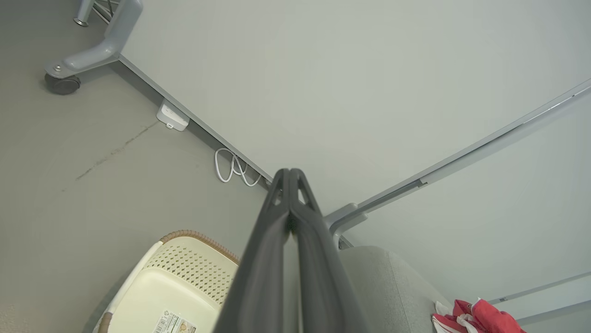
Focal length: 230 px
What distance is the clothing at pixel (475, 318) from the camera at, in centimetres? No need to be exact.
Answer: 49 centimetres
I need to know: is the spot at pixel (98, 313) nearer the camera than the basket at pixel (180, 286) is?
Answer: yes
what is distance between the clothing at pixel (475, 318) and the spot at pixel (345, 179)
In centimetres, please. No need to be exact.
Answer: 52 centimetres
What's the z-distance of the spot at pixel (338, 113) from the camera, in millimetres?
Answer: 704 millimetres
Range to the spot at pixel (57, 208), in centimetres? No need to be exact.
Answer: 41 centimetres
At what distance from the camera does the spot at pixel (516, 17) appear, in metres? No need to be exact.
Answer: 0.53 metres
